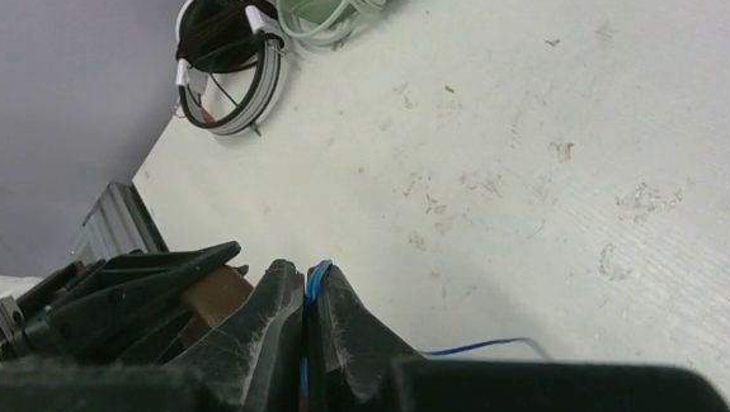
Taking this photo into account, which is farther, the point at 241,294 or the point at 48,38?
the point at 48,38

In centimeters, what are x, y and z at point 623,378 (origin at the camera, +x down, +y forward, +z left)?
(1.1, 3.5, -1.6)

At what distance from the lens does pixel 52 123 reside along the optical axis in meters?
0.73

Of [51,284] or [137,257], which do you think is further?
[137,257]

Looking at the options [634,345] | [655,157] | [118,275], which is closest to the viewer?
[118,275]

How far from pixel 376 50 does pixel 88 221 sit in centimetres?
55.2

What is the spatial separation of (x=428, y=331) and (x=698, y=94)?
0.816 feet

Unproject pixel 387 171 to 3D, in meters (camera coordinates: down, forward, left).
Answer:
(-0.032, 0.513, -0.020)

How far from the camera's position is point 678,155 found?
1.228 feet

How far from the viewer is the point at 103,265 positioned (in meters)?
0.31

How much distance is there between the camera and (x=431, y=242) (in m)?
0.46

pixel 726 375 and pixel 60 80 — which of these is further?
pixel 60 80

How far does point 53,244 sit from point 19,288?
1.145 feet

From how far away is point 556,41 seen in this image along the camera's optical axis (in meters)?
0.45

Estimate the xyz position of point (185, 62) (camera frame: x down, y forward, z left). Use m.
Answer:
(-0.180, 0.673, 0.225)

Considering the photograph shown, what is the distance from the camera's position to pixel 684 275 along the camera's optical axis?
35.0 cm

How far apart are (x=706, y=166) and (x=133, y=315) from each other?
352mm

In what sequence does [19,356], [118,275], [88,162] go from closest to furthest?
[19,356] < [118,275] < [88,162]

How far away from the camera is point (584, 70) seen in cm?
43.1

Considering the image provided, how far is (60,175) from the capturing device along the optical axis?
77.4 cm

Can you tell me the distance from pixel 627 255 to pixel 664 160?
0.07m

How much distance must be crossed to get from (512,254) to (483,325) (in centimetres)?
5.7

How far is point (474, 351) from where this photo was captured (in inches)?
16.25
